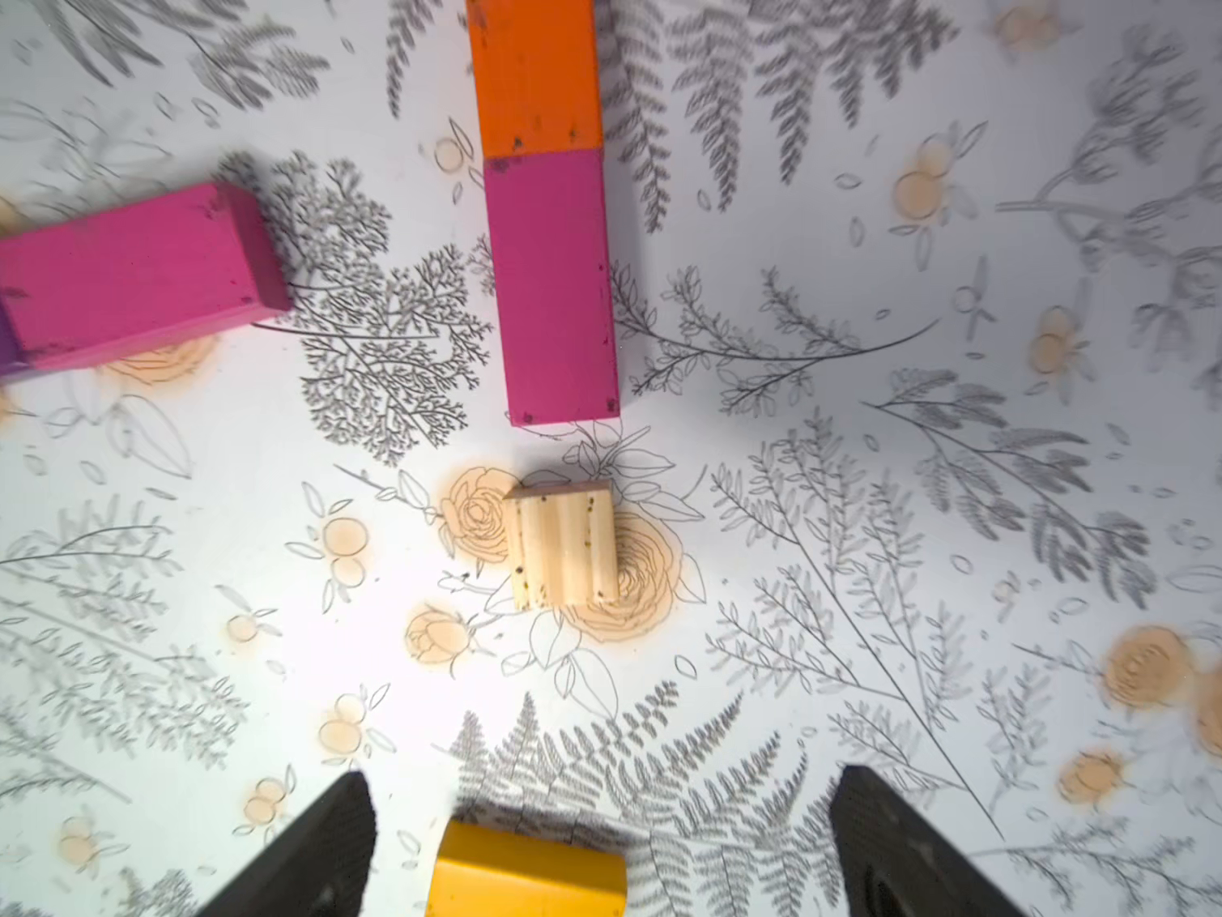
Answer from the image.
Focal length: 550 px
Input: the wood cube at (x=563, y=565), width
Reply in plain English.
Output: It measures about 1.2 in.
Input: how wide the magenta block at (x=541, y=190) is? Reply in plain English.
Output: 1.1 in
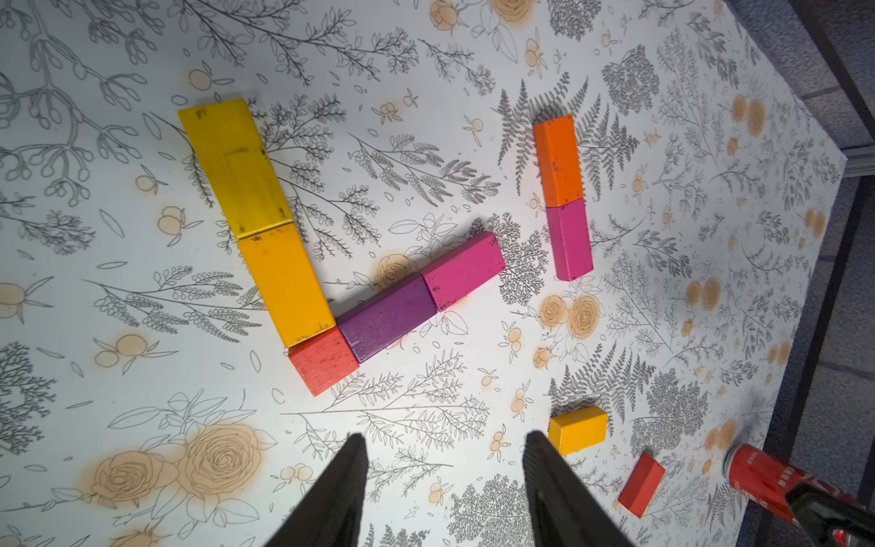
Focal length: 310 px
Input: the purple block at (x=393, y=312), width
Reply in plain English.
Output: It measures about 1.2 in.
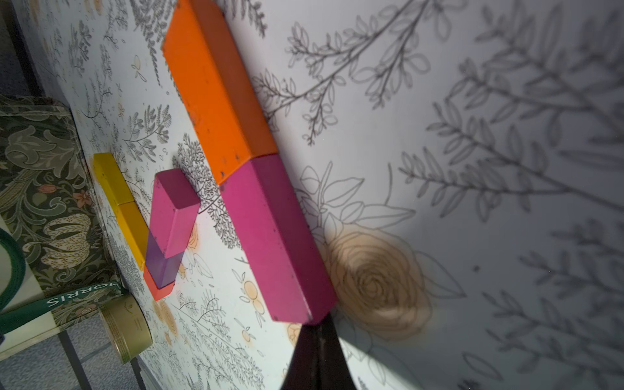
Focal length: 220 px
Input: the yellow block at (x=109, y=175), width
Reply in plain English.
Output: It measures about 1.0 in.
